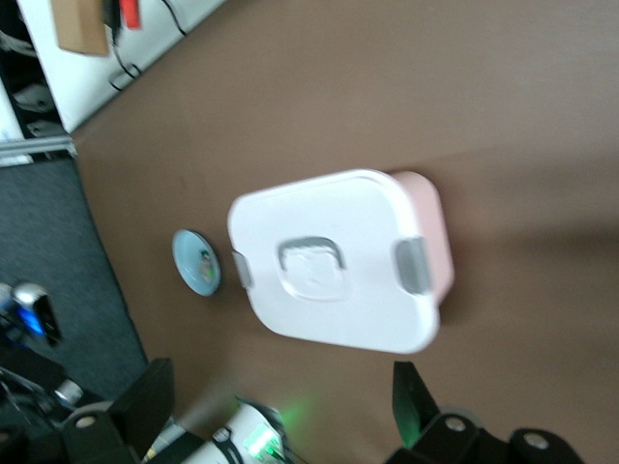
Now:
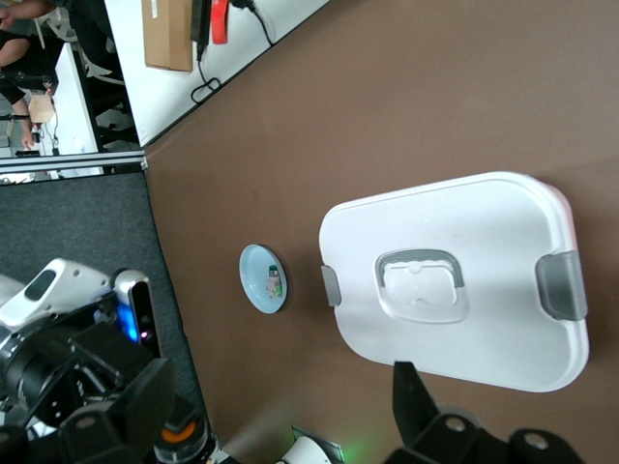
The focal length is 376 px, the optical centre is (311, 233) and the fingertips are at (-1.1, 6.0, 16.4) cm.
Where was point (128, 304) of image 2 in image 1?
[32, 313]
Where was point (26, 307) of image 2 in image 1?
out of view
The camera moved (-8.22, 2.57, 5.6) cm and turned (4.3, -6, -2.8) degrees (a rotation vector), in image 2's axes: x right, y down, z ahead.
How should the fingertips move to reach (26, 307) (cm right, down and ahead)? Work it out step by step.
Same point in image 1: out of view, so can't triangulate
Depth ≈ 26.6 cm
Right of the camera ≈ -20.5 cm
Down from the camera ≈ 5.3 cm
From the fingertips = (right, down, depth) − fingertips = (-20.5, 5.3, 26.6) − (-1.1, 6.0, 16.4) = (-19.4, -0.7, 10.2) cm
Between the fingers? no
